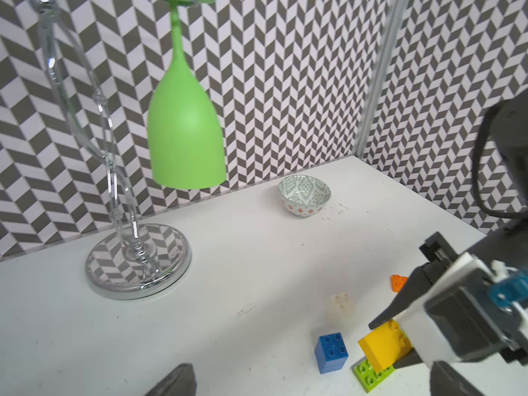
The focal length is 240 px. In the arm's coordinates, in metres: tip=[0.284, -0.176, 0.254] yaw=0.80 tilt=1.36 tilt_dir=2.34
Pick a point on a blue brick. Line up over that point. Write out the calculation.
Blue brick: at (330, 350)
Spot straight below the gripper: below the picture
Offset right in the picture: about 0.067 m
Offset up in the picture: about 0.104 m
Picture right, in the arm's axes = (cos(yaw), sin(yaw)) = (cos(0.80), sin(0.80)) = (0.697, 0.717)
Picture up, in the arm's axes = (-sin(yaw), cos(yaw)) = (-0.717, 0.697)
Move = offset right * picture right + offset up * picture up = 0.067 * (0.697, 0.717) + 0.104 * (-0.717, 0.697) = (-0.028, 0.121) m
Target = tip + move = (0.284, -0.176) + (-0.028, 0.121) = (0.256, -0.055) m
Length of the move = sqrt((-0.028)^2 + 0.121^2) = 0.124 m
Lined up before the move (within 0.02 m)? 0.124 >= 0.02, so no
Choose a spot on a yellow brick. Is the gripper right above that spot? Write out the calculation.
Yellow brick: at (386, 344)
Spot straight below the gripper: below the picture
Offset right in the picture: about 0.099 m
Offset up in the picture: about 0.071 m
Picture right, in the arm's axes = (cos(yaw), sin(yaw)) = (cos(0.80), sin(0.80)) = (0.697, 0.717)
Picture up, in the arm's axes = (-sin(yaw), cos(yaw)) = (-0.717, 0.697)
Move = offset right * picture right + offset up * picture up = 0.099 * (0.697, 0.717) + 0.071 * (-0.717, 0.697) = (0.018, 0.120) m
Target = tip + move = (0.284, -0.176) + (0.018, 0.120) = (0.302, -0.056) m
Length of the move = sqrt(0.018^2 + 0.120^2) = 0.121 m
Lined up (within 0.02 m)? 0.121 >= 0.02, so no
